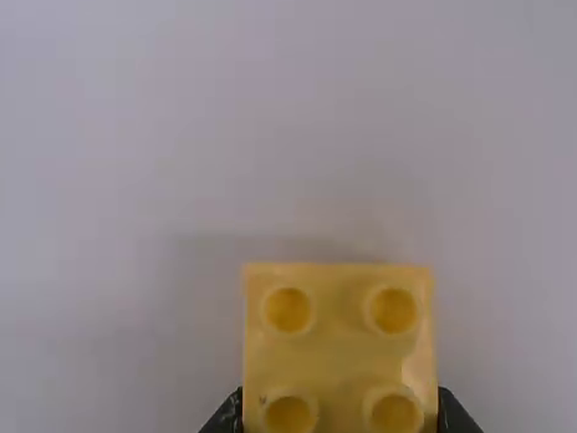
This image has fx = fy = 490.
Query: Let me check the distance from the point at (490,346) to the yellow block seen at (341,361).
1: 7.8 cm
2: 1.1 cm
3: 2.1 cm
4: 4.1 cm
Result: 4
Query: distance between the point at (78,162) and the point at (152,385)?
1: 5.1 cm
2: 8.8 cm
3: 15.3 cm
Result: 1
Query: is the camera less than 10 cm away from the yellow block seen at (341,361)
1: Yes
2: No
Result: 1
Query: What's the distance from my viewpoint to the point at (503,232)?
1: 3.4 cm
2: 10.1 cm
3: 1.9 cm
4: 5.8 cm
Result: 2
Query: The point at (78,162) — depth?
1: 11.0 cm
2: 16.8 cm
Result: 1
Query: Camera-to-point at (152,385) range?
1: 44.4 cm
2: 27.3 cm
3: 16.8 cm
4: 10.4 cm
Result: 4
